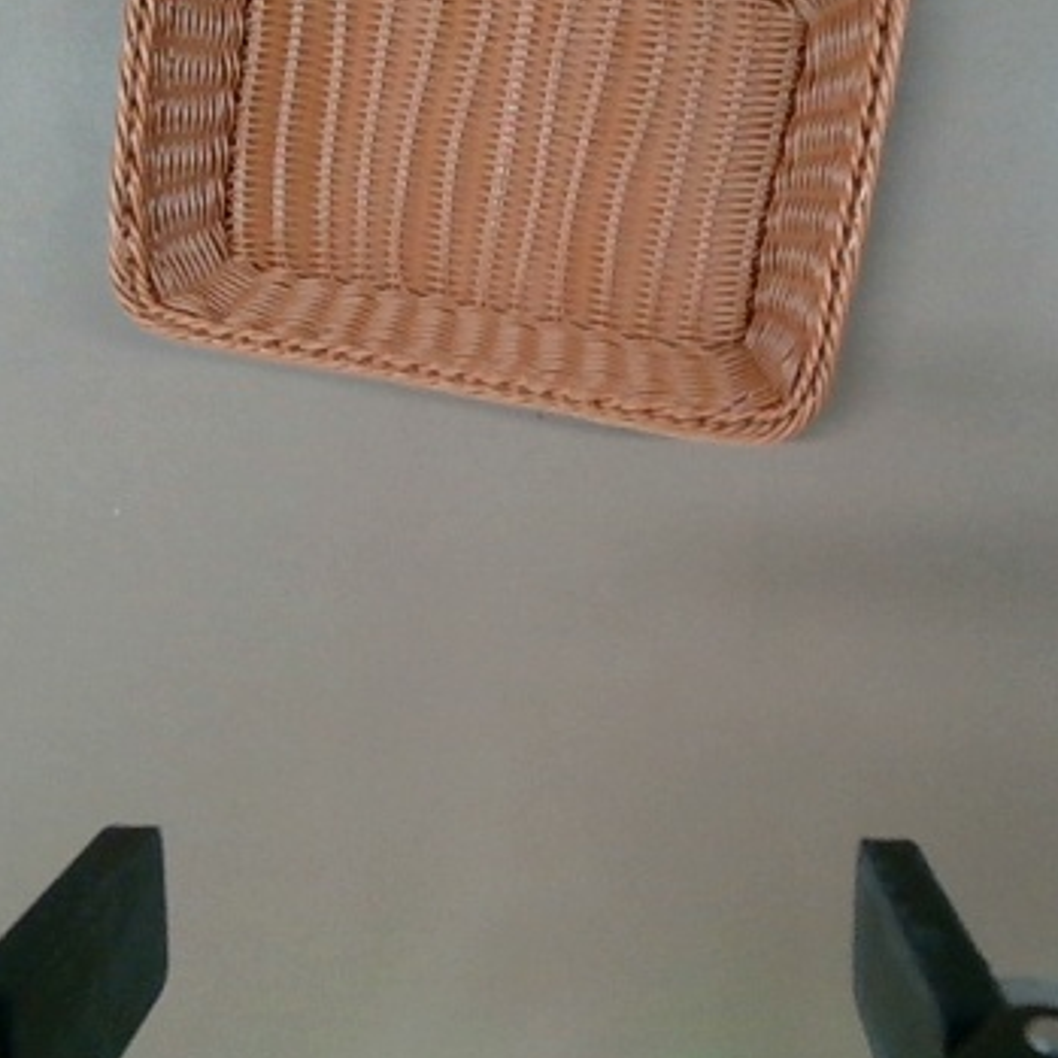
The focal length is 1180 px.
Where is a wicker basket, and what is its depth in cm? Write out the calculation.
Position in the image: (498, 113)
Opposite edges: (126, 46), (871, 188)
Apparent size = sqrt((871 - 126)**2 + (188 - 46)**2) = 758 px
True size ~ 34.1 cm
Depth = focal length * true size / apparent size = 1180 * 34.1 / 758 = 53.1 cm
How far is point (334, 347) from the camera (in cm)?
55.5
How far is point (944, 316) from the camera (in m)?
0.602
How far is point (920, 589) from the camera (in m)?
0.633
